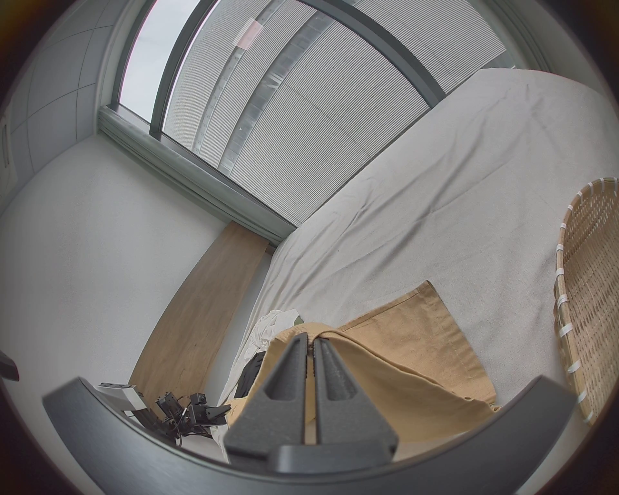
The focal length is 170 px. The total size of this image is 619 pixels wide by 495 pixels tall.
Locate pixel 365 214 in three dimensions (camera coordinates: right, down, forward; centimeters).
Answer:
(20.6, -12.4, 58.8)

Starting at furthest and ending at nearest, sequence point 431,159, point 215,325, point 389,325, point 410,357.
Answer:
point 215,325, point 431,159, point 389,325, point 410,357

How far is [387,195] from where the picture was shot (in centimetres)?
53.2

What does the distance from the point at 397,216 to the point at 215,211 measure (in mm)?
1381

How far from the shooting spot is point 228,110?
880 mm

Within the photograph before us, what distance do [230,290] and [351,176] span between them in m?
1.133

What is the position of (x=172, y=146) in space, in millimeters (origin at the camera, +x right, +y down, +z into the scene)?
(-1165, -871, 1041)

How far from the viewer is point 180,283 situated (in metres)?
0.932

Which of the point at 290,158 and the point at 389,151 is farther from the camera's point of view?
the point at 290,158

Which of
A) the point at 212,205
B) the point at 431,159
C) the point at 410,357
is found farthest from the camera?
the point at 212,205

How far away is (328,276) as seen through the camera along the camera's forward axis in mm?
557

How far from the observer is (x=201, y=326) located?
0.836 metres

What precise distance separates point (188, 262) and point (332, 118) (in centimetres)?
135.6

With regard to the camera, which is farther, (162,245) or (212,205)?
(212,205)

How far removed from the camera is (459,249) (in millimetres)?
238

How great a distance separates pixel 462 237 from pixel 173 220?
1630mm

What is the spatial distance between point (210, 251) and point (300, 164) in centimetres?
90.0

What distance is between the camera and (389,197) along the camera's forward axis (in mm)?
518

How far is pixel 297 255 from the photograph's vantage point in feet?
3.070

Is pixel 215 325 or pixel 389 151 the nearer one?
pixel 389 151

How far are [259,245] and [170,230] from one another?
0.736 m

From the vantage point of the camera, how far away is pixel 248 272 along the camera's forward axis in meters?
1.213

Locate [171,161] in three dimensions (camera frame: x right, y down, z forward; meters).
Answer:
(-1.080, -0.681, 0.989)
